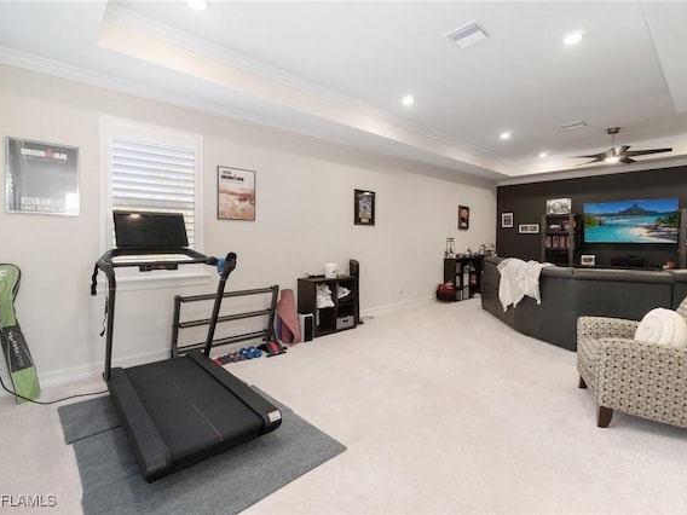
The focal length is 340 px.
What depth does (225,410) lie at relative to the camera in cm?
223

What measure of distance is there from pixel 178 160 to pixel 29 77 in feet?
3.88

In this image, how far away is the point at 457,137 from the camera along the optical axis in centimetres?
564

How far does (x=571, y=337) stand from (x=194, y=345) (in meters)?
4.16

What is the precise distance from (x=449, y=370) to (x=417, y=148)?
3413 millimetres

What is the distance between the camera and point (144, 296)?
3.43m

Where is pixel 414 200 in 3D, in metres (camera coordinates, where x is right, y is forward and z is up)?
(1.31, 6.19, 1.05)

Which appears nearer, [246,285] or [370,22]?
[370,22]

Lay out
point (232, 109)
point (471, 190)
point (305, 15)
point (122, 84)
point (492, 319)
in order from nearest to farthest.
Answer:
point (305, 15)
point (122, 84)
point (232, 109)
point (492, 319)
point (471, 190)

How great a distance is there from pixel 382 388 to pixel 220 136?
3.12 m

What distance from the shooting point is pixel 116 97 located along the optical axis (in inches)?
127

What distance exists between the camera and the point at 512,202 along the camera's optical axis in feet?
26.6

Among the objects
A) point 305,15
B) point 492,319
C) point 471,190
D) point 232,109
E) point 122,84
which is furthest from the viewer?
point 471,190

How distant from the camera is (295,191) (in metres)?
4.50

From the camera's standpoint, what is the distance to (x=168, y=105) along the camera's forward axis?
138 inches

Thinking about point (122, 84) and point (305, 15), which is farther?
point (122, 84)

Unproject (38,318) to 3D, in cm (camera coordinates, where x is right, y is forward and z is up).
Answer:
(-252, 295, -51)

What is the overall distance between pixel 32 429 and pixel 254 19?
10.9ft

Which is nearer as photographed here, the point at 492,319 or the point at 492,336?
the point at 492,336

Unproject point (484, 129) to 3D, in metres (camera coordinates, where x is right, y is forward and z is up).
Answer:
(2.22, 5.27, 2.00)

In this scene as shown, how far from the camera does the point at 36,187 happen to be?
2909 millimetres

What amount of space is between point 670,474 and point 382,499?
161 centimetres

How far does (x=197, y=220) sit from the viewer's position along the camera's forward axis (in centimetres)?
371
